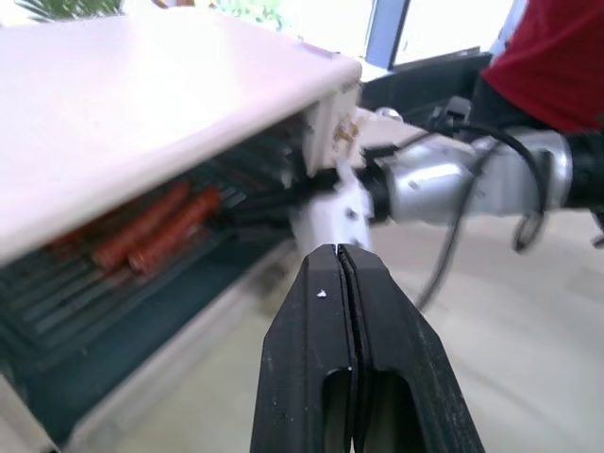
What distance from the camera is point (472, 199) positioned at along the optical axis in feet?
0.865

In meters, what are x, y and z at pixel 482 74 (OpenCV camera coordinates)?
(0.430, -0.370, 0.881)

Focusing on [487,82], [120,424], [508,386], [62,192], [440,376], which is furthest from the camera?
[487,82]

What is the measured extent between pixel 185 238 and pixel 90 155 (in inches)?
5.30

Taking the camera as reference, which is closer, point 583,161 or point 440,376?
point 440,376

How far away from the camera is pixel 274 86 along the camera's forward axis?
22.8cm

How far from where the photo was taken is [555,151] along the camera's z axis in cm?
24.6

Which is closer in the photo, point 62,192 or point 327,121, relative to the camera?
point 62,192

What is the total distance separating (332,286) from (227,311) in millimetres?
242

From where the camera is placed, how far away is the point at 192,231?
0.923 ft

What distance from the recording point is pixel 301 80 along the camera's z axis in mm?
242

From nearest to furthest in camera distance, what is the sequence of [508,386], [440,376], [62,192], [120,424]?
1. [440,376]
2. [62,192]
3. [120,424]
4. [508,386]

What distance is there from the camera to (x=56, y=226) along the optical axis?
4.80 inches

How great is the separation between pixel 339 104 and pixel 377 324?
25.0 centimetres

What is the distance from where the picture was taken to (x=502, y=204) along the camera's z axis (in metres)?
0.264

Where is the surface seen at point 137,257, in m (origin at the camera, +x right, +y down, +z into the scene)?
(-0.112, 0.019, 0.252)

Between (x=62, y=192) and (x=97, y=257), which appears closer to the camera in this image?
(x=62, y=192)

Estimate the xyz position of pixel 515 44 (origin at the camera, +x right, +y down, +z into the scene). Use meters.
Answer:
(0.487, -0.421, 0.841)

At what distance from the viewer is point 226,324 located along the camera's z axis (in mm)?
301

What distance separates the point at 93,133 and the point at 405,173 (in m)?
0.191

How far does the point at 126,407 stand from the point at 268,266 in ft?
0.493

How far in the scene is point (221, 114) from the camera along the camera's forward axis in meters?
0.189

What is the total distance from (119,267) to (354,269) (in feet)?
0.730
